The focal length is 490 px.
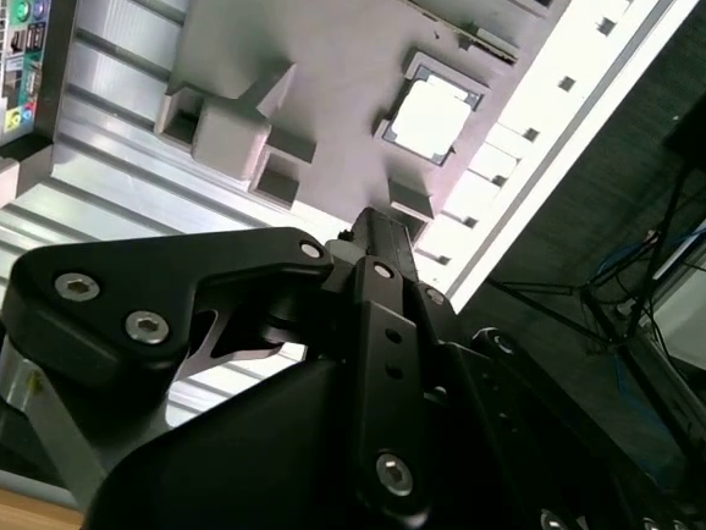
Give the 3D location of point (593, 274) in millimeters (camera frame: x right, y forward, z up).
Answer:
(691, 1400, -26)

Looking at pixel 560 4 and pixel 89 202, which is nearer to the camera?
pixel 560 4

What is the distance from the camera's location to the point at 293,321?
0.375 feet

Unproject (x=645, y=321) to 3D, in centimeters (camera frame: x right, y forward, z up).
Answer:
(65.2, 108.1, -12.7)

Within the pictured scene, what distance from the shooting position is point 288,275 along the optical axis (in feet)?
0.356

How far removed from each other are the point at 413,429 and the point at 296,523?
2.4cm

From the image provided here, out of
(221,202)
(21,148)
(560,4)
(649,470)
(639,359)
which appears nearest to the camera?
(560,4)

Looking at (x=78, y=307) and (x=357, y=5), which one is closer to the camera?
(x=78, y=307)

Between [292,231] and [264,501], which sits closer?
[264,501]

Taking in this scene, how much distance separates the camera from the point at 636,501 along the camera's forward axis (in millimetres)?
88

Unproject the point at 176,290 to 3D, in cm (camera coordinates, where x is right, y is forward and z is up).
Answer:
(-3.1, 8.5, -0.4)

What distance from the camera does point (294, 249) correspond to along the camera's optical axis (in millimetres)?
115

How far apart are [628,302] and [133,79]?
1.421 meters

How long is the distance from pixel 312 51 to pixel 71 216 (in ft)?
0.788

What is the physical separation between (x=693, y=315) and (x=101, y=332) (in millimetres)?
1541

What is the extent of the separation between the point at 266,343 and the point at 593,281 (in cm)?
131.3

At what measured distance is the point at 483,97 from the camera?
32.1 cm

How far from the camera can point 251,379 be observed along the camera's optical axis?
48.4 centimetres

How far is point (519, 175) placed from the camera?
1.211 ft

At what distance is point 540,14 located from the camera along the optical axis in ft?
0.941

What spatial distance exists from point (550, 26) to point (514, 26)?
0.89 inches

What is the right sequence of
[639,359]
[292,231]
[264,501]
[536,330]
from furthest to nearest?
[536,330] → [639,359] → [292,231] → [264,501]

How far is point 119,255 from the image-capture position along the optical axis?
8.6 cm
